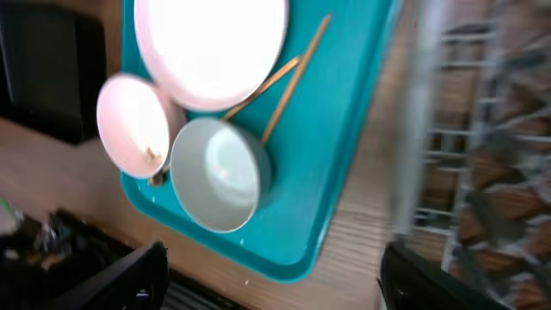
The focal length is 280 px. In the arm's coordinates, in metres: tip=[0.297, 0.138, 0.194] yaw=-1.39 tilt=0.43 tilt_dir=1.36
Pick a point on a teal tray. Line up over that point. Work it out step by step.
Teal tray: pixel (343, 170)
Where the gripper would land: (351, 142)
Offset right in the picture ≈ -0.006 m
Offset up in the picture ≈ -0.028 m
Picture right, in the arm's axes = (cos(yaw), sin(yaw)) = (cos(-1.39), sin(-1.39)) = (0.180, -0.984)
Picture up, in the arm's axes = (-sin(yaw), cos(yaw)) = (0.984, 0.180)
Move = offset right × picture right + offset up × picture up = -0.006 × (0.180, -0.984) + (-0.028) × (0.984, 0.180) = (-0.029, 0.001) m
New position = tip + move = (0.297, 0.138) + (-0.029, 0.001) = (0.268, 0.139) m
Distance to move = √((-0.029)² + 0.001²) = 0.029 m
Lined up already (within 0.02 m)? 0.029 ≥ 0.02, so no
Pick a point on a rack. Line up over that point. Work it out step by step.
Rack: pixel (491, 155)
Where the gripper would land: (351, 142)
Offset right in the picture ≈ 0.111 m
Offset up in the picture ≈ -0.002 m
Picture right, in the arm's axes = (cos(yaw), sin(yaw)) = (cos(-1.39), sin(-1.39)) = (0.180, -0.984)
Picture up, in the arm's axes = (-sin(yaw), cos(yaw)) = (0.984, 0.180)
Move = offset right × picture right + offset up × picture up = 0.111 × (0.180, -0.984) + (-0.002) × (0.984, 0.180) = (0.018, -0.110) m
New position = tip + move = (0.297, 0.138) + (0.018, -0.110) = (0.315, 0.028) m
Distance to move = √(0.018² + (-0.110)²) = 0.111 m
Lined up already (within 0.02 m)? 0.111 ≥ 0.02, so no
